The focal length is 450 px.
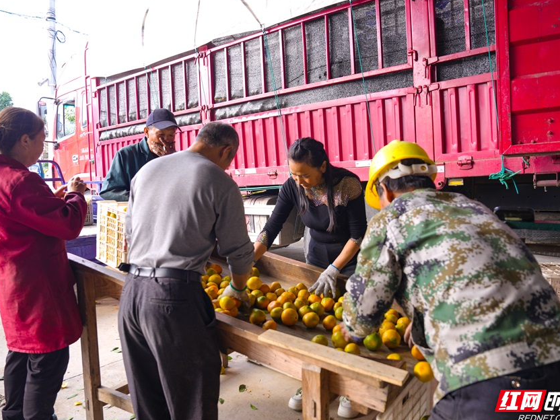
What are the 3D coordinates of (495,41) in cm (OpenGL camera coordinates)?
(209, 164, -439)

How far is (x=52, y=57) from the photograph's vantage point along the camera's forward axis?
17357 millimetres

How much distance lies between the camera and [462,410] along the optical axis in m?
1.44

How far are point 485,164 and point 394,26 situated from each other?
194 centimetres

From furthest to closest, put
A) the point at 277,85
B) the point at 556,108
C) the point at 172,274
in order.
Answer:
the point at 277,85 > the point at 556,108 > the point at 172,274

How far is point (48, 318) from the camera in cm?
269

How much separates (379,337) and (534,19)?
11.4 feet

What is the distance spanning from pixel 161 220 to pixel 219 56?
18.5 feet

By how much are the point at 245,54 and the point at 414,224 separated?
5.92m

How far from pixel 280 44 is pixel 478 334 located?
18.7 feet

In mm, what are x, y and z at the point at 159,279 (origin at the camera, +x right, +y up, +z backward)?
(-581, -337, -2159)

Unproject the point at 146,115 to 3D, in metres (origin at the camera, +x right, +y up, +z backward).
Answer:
(-2.60, 1.84, -8.72)

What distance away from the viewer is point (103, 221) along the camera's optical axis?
329cm

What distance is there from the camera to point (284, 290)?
9.99 feet

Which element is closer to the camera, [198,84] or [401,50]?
[401,50]

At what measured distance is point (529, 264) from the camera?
1.49 metres

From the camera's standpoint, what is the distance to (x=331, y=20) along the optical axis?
5.83 metres

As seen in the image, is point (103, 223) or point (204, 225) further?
point (103, 223)

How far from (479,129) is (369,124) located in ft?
4.32

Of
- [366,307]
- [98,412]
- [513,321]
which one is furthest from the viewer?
[98,412]

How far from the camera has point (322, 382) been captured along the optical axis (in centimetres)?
193

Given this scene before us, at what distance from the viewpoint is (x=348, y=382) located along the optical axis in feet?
6.23
